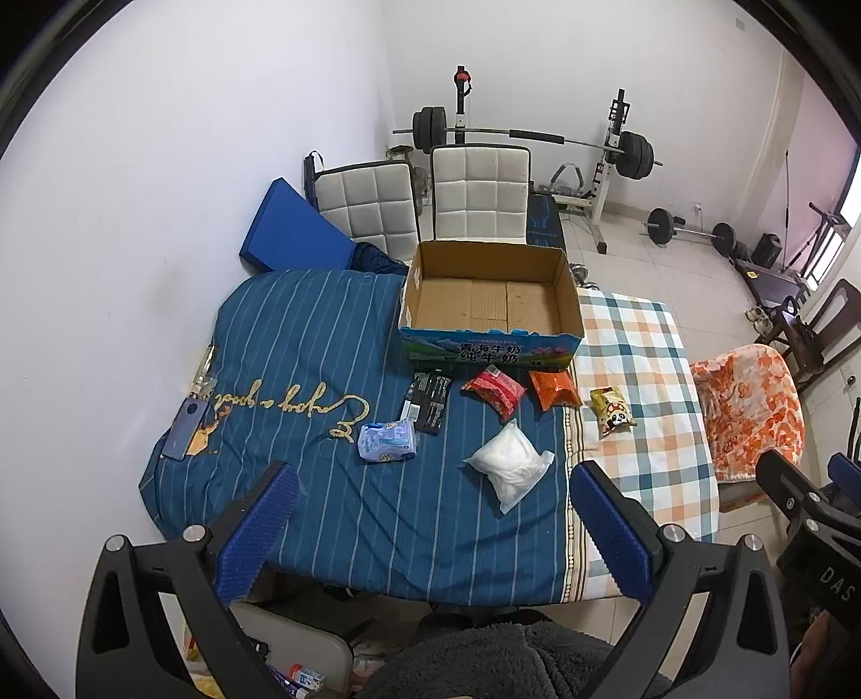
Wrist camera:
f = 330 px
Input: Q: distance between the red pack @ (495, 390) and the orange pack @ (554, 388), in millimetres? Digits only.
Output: 107
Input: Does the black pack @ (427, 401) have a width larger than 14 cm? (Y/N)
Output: N
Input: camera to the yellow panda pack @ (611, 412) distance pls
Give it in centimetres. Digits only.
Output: 53.6
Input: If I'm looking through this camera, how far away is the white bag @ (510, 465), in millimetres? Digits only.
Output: 473
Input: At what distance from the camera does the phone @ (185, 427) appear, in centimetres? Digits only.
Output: 56.2
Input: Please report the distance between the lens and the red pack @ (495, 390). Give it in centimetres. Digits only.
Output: 58.1
